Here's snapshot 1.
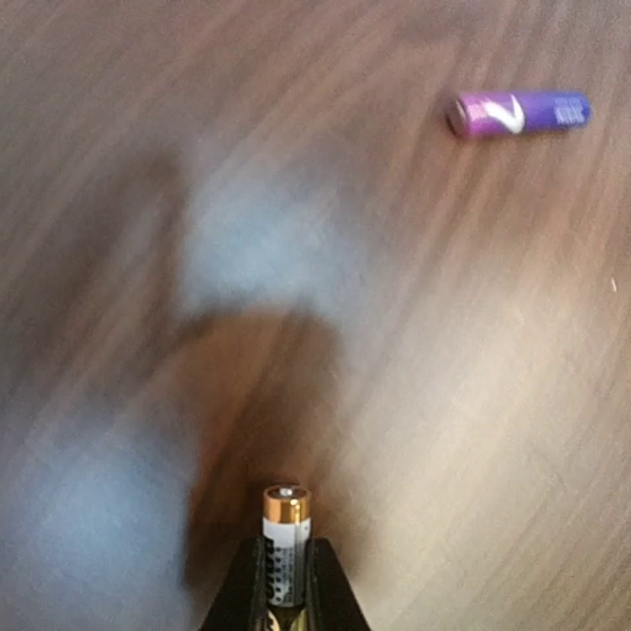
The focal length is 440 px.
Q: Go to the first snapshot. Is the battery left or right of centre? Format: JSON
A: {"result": "right"}
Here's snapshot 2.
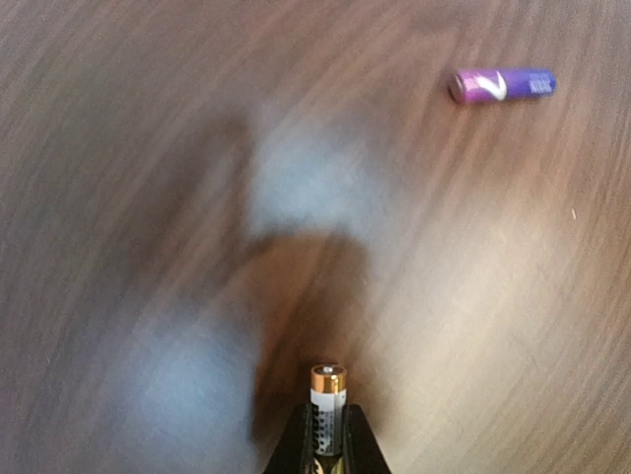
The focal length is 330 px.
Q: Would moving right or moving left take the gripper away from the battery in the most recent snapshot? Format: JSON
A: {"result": "left"}
